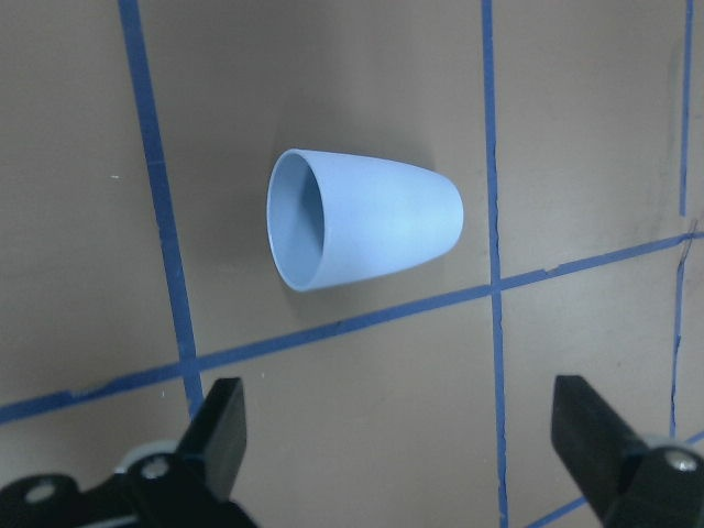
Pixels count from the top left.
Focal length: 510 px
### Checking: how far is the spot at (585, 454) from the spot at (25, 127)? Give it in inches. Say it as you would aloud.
Eleven inches

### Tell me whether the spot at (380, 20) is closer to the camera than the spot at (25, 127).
No

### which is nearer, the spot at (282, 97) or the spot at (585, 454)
The spot at (585, 454)

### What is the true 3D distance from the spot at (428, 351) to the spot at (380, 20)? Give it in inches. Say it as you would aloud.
Nine inches

